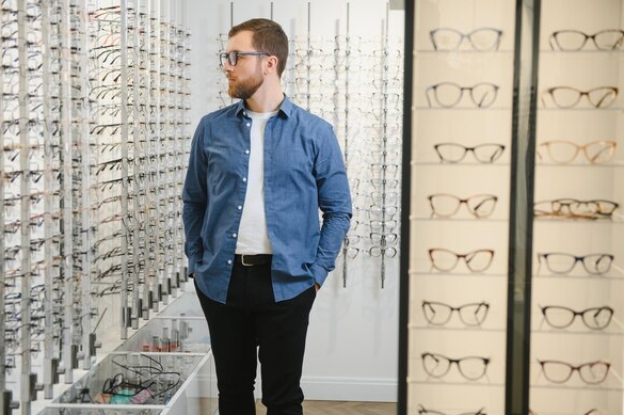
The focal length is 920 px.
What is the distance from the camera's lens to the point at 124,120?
13.5 ft

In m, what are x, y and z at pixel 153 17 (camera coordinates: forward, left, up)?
(4.59, 0.80, 0.95)

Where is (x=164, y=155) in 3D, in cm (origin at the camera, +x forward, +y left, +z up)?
(479, 77, 27)

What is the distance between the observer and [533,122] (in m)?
2.60

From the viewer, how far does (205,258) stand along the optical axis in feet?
10.6

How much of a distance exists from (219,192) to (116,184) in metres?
1.02

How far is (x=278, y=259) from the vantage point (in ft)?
10.3

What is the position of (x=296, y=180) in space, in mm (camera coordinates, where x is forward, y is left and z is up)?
(3213, 56, 94)

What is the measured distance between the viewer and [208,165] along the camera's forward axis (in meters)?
3.29

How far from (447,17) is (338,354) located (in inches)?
136

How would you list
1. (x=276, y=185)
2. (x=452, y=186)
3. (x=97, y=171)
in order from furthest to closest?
(x=97, y=171)
(x=276, y=185)
(x=452, y=186)

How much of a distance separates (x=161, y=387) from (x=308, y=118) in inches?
59.1

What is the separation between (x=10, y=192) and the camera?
292cm

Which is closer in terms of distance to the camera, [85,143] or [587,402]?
[587,402]

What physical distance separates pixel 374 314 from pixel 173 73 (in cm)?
192

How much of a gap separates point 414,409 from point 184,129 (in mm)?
2903

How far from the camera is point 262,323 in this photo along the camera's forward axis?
3.21m

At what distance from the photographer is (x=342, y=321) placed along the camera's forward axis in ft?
18.7

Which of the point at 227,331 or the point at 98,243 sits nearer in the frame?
the point at 227,331

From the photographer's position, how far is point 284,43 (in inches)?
131

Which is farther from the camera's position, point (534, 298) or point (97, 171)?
point (97, 171)

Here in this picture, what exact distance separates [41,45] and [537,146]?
167cm

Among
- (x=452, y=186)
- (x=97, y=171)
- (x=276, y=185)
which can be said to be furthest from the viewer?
(x=97, y=171)
